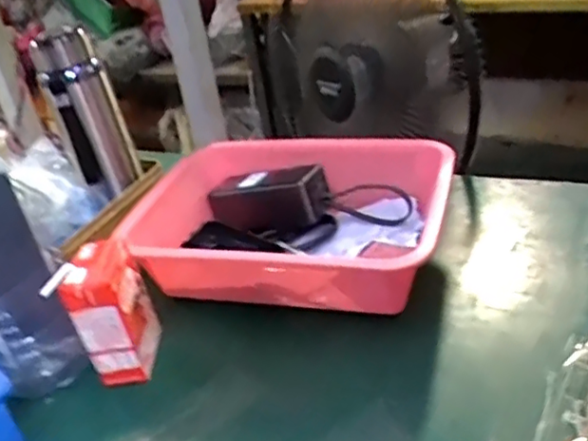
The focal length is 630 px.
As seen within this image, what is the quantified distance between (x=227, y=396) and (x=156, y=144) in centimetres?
169.1

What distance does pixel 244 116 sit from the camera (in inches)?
77.17

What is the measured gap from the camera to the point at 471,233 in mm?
651

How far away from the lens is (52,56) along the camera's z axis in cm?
65.3

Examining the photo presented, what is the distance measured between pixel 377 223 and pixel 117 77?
4.845ft

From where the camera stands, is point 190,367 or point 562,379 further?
point 190,367

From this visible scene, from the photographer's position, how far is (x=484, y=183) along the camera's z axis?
0.692m

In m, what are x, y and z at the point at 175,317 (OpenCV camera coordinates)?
(-0.113, 0.092, 0.596)

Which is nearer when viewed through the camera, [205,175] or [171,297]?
[171,297]

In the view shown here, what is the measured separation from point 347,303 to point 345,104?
1.152 feet

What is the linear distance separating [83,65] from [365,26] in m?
0.369

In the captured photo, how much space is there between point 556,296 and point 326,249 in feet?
0.688

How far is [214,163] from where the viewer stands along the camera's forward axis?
0.712 m

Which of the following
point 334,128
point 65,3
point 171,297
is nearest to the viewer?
point 171,297

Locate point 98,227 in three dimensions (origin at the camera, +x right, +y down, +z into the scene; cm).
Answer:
(-21.1, 0.8, 67.8)

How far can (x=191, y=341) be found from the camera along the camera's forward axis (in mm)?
560

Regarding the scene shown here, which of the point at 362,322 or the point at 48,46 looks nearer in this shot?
the point at 362,322

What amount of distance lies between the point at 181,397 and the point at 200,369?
1.18 inches

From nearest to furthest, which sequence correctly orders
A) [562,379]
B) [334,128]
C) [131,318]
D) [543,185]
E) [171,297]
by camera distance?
[562,379] → [131,318] → [171,297] → [543,185] → [334,128]

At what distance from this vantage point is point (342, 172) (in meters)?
0.683

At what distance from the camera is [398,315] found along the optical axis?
1.807ft

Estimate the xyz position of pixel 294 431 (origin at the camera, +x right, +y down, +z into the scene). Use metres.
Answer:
(0.001, 0.157, 0.467)

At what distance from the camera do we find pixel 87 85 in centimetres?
67.3
